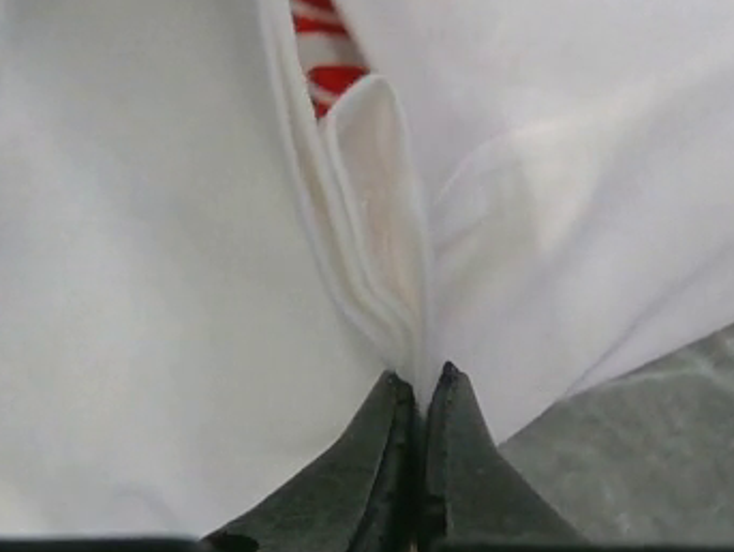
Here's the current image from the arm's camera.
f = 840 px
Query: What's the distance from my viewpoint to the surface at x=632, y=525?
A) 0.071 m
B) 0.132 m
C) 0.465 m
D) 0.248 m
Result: D)
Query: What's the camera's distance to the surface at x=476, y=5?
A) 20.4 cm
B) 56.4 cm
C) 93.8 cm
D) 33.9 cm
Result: A)
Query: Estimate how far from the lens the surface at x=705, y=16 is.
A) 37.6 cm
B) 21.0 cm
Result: B)
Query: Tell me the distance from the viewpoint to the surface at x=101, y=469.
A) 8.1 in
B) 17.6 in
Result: A)
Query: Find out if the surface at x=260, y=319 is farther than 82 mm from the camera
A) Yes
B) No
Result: A)
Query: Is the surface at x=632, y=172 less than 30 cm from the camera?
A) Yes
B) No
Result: A)
